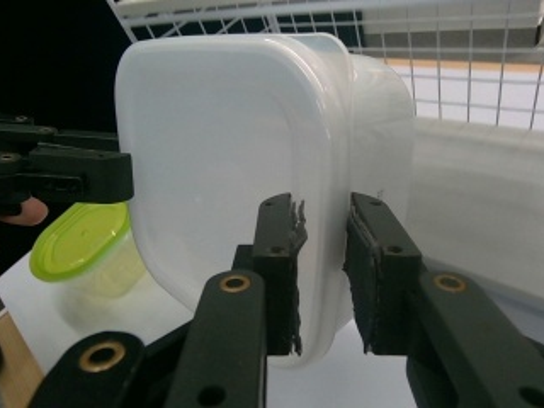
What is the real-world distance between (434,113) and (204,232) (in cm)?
30.4

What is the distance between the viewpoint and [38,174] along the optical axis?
16.6 centimetres

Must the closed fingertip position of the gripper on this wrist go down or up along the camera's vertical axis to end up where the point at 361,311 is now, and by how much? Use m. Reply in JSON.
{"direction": "down", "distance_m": 0.019}

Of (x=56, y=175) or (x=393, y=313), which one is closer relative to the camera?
(x=393, y=313)

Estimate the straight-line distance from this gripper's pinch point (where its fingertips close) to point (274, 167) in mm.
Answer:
24

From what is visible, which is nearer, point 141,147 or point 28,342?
point 141,147

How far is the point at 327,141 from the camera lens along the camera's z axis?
0.308 feet

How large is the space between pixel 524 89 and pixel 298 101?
0.360m

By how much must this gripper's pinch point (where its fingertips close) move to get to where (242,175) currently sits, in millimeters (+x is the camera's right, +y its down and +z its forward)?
(-25, -17, 30)

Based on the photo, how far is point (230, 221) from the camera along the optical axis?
0.529 feet

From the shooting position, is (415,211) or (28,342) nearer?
(415,211)

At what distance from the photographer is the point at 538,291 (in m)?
0.215

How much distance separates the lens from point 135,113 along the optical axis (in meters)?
0.176

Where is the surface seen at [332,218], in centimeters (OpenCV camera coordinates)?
(1.6, 0.4, 9.9)

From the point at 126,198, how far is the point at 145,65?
6.2 centimetres

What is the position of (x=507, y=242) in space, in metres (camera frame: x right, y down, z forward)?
(0.159, 0.026, 0.242)

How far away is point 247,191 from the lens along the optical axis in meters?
0.142

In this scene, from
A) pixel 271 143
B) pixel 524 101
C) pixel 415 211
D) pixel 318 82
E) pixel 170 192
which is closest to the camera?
pixel 318 82

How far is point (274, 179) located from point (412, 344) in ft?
0.220

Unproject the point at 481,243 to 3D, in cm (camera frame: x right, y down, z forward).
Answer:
(14.5, 2.8, 24.7)

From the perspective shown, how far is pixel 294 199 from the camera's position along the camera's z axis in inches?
4.36

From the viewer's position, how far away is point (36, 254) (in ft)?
1.146

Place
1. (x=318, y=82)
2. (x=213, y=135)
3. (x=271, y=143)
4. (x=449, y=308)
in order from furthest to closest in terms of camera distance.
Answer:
(x=213, y=135) > (x=271, y=143) > (x=318, y=82) > (x=449, y=308)

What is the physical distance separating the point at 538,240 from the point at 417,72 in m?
0.273

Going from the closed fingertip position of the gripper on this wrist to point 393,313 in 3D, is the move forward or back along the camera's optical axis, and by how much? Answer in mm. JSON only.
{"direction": "back", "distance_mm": 35}

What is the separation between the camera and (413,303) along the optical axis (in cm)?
7.2

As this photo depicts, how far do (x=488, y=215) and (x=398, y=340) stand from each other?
0.740ft
